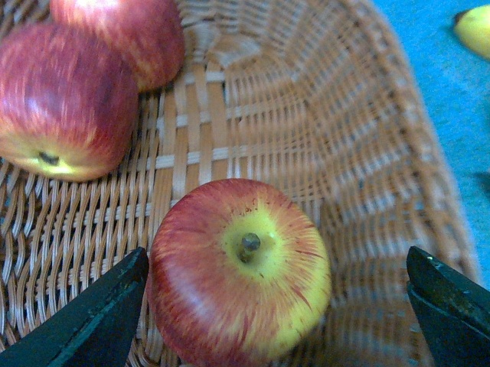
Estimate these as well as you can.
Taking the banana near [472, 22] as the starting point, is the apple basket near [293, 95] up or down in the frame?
down

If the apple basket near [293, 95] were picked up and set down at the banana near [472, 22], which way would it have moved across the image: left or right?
right

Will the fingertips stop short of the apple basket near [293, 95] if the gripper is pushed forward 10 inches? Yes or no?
no

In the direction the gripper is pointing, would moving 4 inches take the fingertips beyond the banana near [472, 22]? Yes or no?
no

